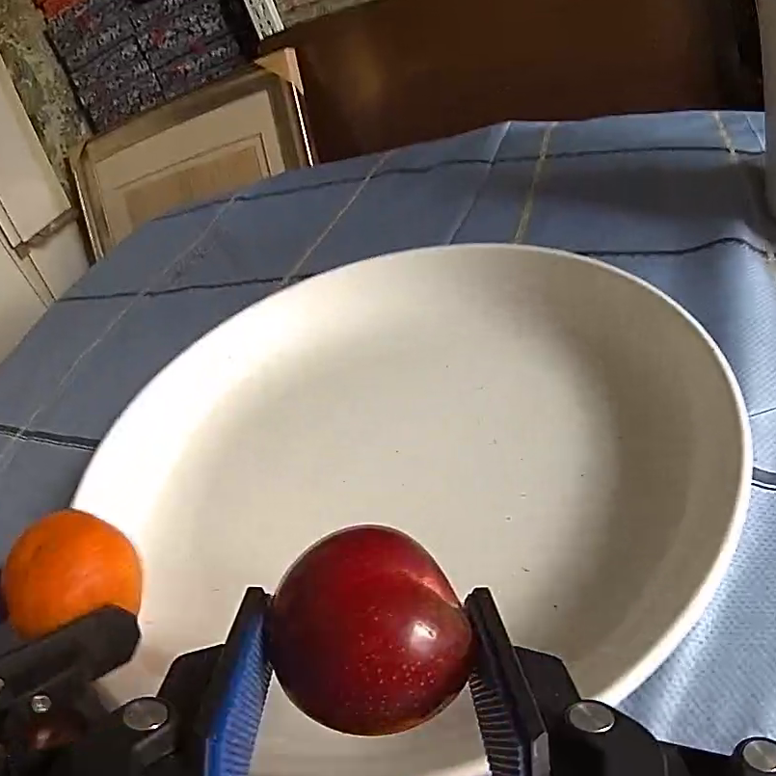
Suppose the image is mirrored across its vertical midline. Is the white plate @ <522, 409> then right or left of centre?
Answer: left
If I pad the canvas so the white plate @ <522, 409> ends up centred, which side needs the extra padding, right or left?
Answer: right
